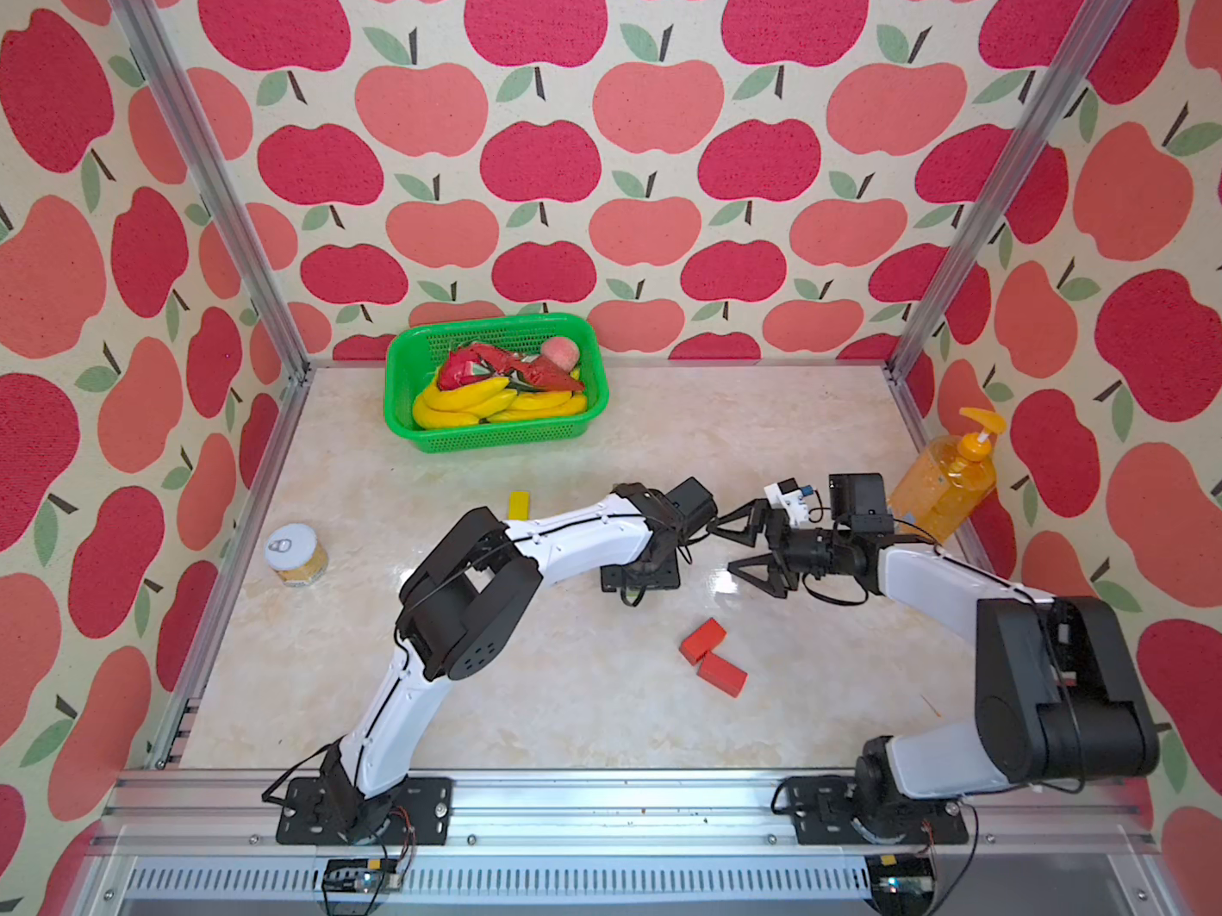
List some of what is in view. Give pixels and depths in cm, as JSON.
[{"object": "green plastic basket", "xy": [417, 348], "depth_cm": 115.3}, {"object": "aluminium front rail", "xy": [1054, 856], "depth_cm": 77.7}, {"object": "yellow banana bunch", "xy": [476, 402], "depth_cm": 106.4}, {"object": "pink peach", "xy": [564, 350], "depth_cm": 115.6}, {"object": "small tin can", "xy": [294, 551], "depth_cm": 91.8}, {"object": "red snack bag", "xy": [480, 363], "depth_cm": 110.1}]
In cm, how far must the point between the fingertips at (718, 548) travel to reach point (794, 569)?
11.0
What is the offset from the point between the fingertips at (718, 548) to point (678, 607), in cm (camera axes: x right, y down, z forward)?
-4.9, 9.4, 3.7
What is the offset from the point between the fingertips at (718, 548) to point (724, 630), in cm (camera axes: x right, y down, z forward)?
0.9, 11.5, 0.2
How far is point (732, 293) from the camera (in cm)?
116.2
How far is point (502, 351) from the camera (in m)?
1.100
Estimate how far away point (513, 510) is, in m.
1.018
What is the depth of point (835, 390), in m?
1.196
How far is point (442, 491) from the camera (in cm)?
105.8
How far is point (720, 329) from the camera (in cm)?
122.8
